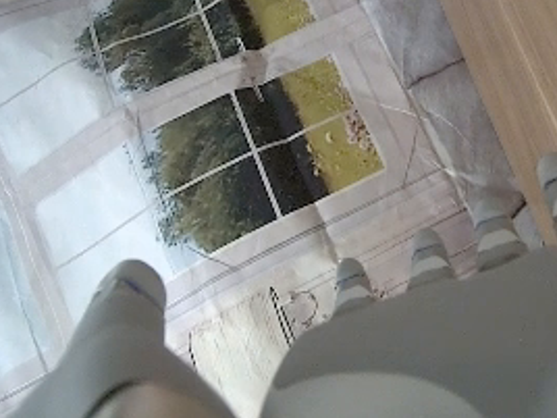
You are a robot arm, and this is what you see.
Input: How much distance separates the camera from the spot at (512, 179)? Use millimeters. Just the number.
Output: 486
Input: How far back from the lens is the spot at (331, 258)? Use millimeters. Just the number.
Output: 485
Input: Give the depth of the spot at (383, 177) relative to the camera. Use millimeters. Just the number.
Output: 495
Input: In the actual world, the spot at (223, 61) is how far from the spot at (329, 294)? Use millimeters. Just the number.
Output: 274
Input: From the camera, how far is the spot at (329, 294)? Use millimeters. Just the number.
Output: 482
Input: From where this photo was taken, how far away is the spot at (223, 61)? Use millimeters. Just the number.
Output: 549
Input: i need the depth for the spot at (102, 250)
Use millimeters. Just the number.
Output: 581
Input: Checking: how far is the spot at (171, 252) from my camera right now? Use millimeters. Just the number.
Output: 527
